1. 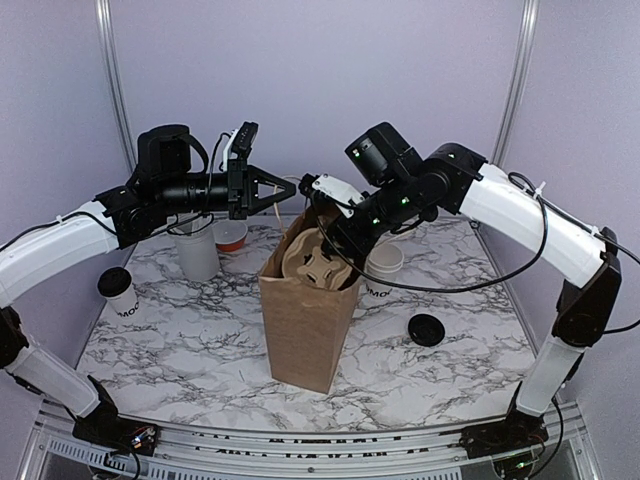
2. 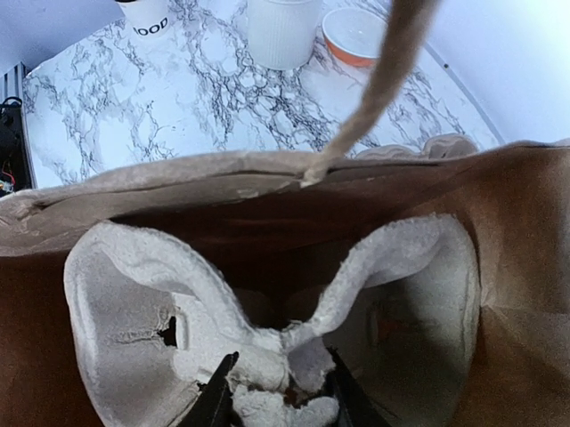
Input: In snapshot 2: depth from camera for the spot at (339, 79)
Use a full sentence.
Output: The distance between the lens and the spot at (339, 79) is 443 millimetres.
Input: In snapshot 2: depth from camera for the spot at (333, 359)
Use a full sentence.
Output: Looking through the camera, the spot at (333, 359) is about 82 millimetres away.
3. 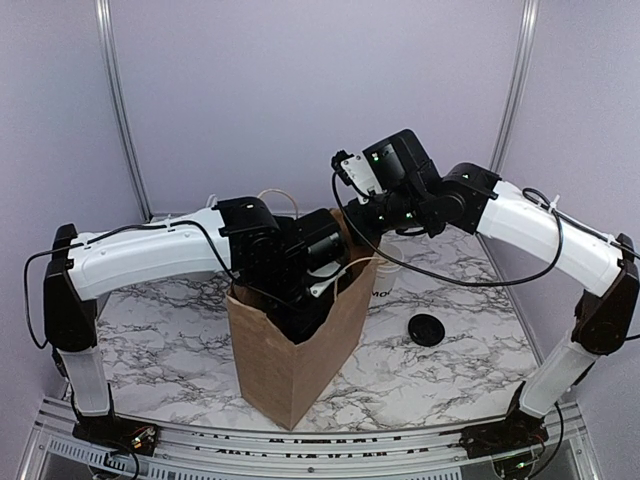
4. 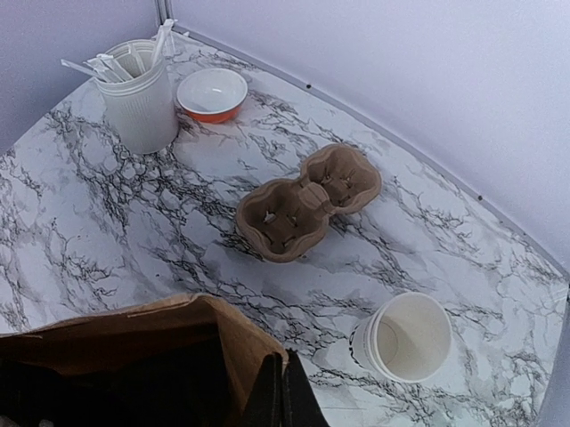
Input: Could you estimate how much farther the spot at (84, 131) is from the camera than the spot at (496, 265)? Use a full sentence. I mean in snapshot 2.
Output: The depth of the spot at (84, 131) exceeds that of the spot at (496, 265) by 296 millimetres.
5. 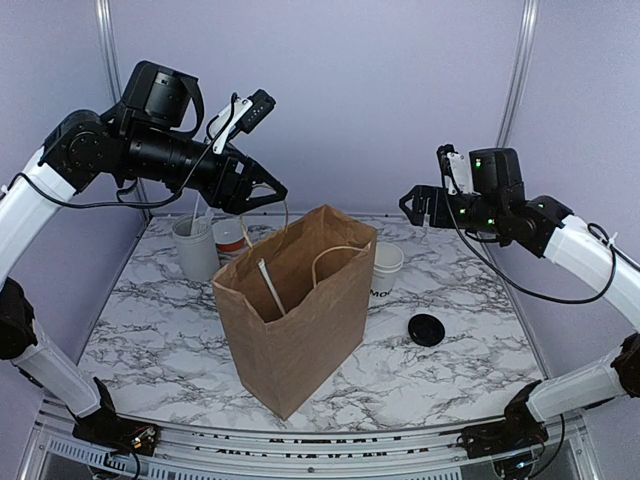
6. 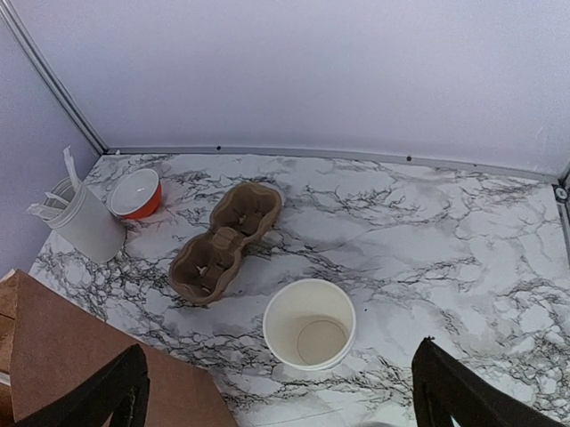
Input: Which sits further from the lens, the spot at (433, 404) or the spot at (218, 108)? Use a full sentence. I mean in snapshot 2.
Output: As for the spot at (218, 108) and the spot at (433, 404), the farther away is the spot at (218, 108).
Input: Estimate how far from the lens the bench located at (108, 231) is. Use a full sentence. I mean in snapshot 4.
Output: The bench located at (108, 231) lies at roughly 403 millimetres from the camera.
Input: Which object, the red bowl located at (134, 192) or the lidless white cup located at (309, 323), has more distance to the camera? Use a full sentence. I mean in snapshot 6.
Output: Of the red bowl located at (134, 192) and the lidless white cup located at (309, 323), the one sitting further away is the red bowl.
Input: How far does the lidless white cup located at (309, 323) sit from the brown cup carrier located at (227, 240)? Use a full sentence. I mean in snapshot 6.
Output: The straight-line distance between the brown cup carrier located at (227, 240) and the lidless white cup located at (309, 323) is 171 millimetres.
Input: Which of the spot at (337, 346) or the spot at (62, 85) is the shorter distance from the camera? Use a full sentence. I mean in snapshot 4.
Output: From the camera's viewpoint, the closer of the spot at (337, 346) and the spot at (62, 85) is the spot at (337, 346).
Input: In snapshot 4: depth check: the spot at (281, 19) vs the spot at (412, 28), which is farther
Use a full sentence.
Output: Given the spot at (281, 19) and the spot at (412, 28), the farther one from the lens is the spot at (281, 19).
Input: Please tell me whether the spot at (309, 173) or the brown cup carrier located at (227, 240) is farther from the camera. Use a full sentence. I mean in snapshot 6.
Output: Between the spot at (309, 173) and the brown cup carrier located at (227, 240), the more distant from the lens is the spot at (309, 173).
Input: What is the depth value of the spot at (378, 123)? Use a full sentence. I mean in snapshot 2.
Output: From the lens, the spot at (378, 123) is about 425 millimetres away.
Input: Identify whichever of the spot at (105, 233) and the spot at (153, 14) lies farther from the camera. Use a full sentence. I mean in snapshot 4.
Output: Of the spot at (105, 233) and the spot at (153, 14), the one farther from the camera is the spot at (153, 14).
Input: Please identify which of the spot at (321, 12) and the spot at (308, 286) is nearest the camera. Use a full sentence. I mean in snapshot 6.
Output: The spot at (321, 12) and the spot at (308, 286) differ in depth, and the closer of them is the spot at (308, 286).
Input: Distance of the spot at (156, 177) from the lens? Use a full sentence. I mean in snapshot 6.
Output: The image puts the spot at (156, 177) at a depth of 577 millimetres.
